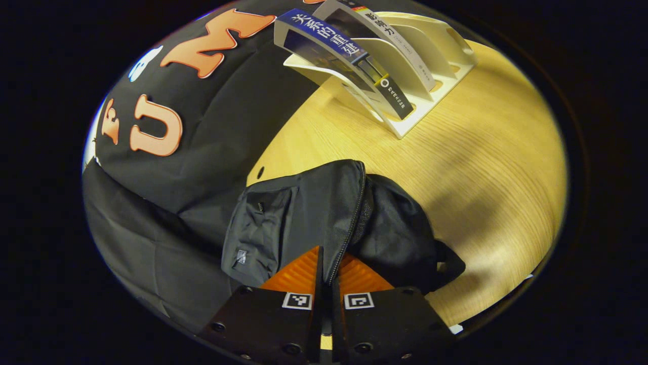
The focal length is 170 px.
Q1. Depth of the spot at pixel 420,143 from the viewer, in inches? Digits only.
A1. 7.2

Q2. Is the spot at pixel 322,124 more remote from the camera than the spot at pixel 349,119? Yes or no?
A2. yes

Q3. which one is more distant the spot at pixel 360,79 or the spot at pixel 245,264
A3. spot at pixel 245,264

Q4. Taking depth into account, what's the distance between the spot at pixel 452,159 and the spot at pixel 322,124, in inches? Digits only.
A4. 13.3

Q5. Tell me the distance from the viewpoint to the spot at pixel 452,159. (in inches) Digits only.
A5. 5.7

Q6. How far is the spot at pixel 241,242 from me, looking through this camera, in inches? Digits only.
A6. 12.9

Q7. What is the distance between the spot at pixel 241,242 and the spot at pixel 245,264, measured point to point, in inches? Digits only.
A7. 2.5

